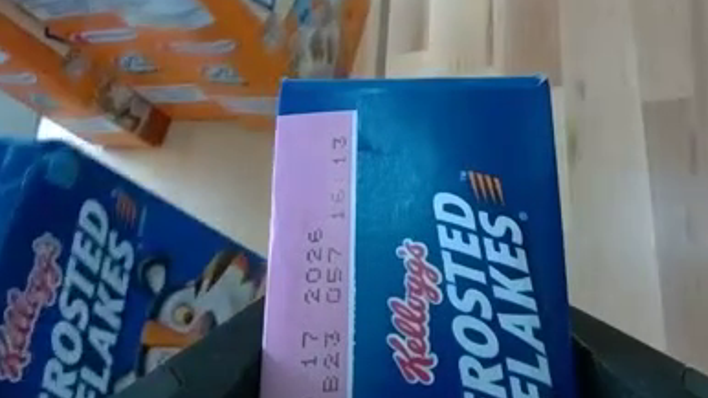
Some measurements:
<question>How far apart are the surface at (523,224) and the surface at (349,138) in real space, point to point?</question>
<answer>28mm.</answer>
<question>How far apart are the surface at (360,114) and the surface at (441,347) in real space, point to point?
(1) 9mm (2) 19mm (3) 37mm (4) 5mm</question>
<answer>3</answer>
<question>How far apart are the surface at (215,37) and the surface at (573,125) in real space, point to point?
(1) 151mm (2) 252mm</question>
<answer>2</answer>
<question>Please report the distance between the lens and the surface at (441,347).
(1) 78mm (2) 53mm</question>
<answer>1</answer>
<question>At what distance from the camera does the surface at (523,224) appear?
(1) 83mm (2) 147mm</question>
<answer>1</answer>
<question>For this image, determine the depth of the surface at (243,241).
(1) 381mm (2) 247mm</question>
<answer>2</answer>
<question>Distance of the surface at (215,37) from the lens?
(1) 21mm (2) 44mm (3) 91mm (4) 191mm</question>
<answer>4</answer>
